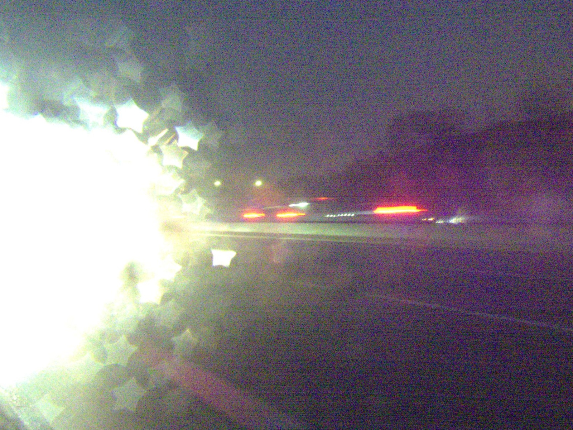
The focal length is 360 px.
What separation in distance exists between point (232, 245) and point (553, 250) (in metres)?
13.0

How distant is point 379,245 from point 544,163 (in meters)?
32.7

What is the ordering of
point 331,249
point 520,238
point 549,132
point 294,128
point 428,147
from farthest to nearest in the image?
point 428,147
point 549,132
point 331,249
point 520,238
point 294,128

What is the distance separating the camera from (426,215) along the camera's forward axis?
19228 millimetres

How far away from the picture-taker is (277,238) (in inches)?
825

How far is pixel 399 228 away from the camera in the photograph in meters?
15.6

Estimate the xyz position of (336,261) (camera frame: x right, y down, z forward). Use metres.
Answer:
(1.53, 1.39, 10.86)

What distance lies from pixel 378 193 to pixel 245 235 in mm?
43330

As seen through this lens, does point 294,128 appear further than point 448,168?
No

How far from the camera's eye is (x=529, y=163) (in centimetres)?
4012

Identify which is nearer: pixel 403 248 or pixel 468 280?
pixel 468 280

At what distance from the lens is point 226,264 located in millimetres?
10830

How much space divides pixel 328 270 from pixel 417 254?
4381 mm

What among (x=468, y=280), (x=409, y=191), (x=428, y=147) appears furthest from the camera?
(x=428, y=147)

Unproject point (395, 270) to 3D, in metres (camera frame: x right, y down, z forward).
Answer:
(2.72, 1.36, 8.88)

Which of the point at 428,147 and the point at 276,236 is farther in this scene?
the point at 428,147

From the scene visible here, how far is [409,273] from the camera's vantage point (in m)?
8.38

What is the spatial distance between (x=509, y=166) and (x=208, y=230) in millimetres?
33712

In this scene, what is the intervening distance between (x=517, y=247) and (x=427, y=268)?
5.35m

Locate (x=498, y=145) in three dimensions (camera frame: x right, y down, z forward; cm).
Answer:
(2833, -905, 4715)

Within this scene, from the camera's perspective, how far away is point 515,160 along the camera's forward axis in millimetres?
39135

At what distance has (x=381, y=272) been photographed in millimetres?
8625

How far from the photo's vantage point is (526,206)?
36038 mm
